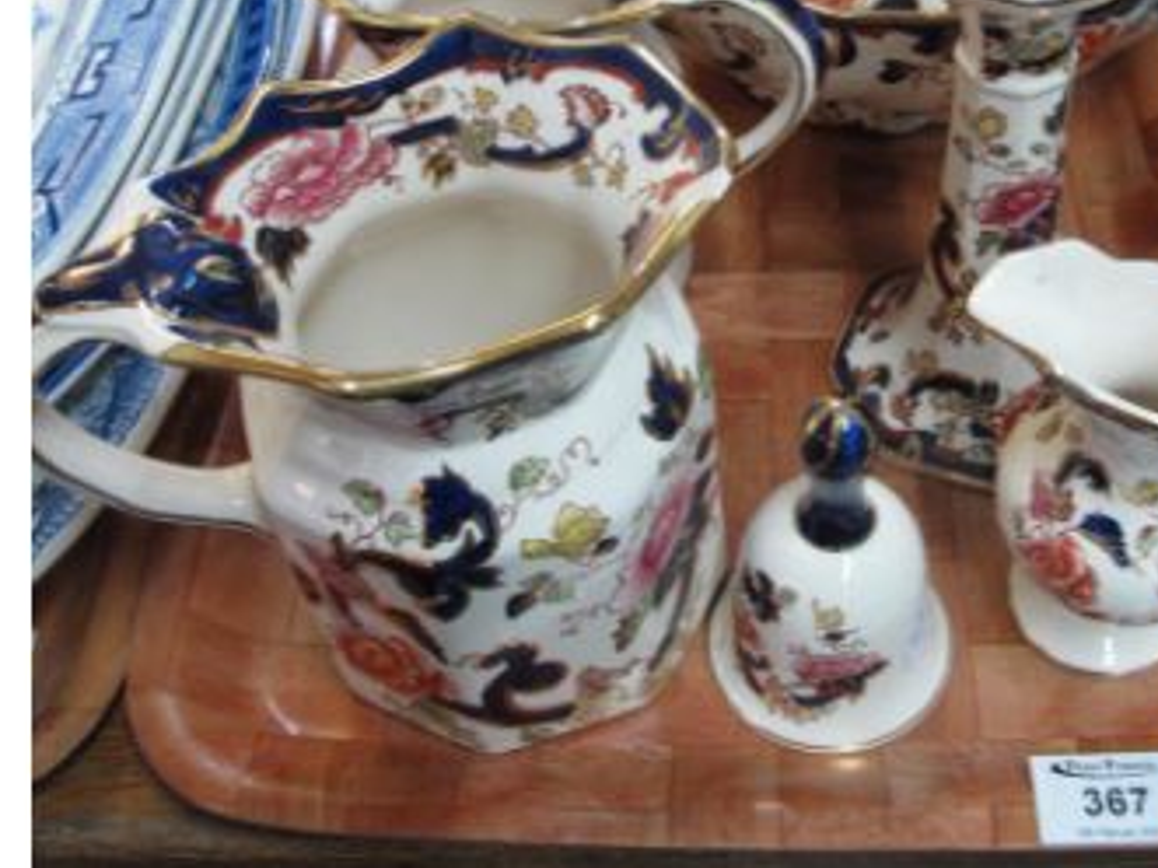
need width of the ceramic bell at (x=830, y=603)
A rough figure will do. Write numbers in words. Answer: Seven centimetres
What's nearer the camera in this picture, the blue and white plate at (x=236, y=71) or the ceramic bell at (x=830, y=603)? Answer: The ceramic bell
Please, the length of the ceramic bell at (x=830, y=603)? A rough figure will do. Write numbers in words. Answer: Eleven centimetres
what is distance of the wooden tray at (x=694, y=750) to the camera
A rough figure will do. Write numbers in words. Answer: Sixty-nine centimetres
